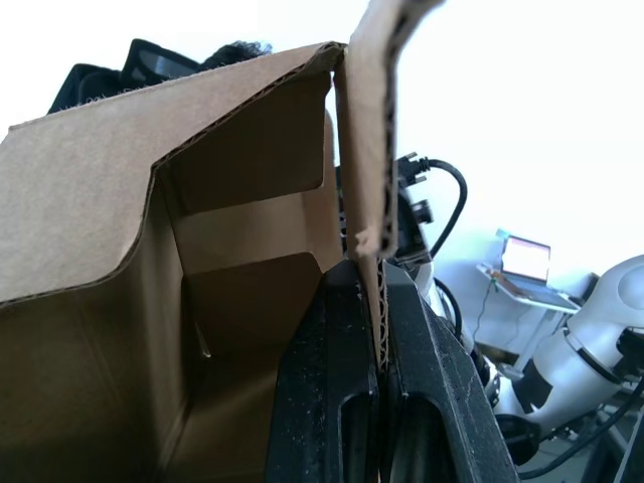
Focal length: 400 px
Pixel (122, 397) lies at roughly 9.6 centimetres from the camera.
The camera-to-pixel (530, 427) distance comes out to 35.4 centimetres.
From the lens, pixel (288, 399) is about 5.9 centimetres away.
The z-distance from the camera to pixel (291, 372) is 6.2 centimetres.
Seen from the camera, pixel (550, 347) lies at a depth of 35.5 centimetres.
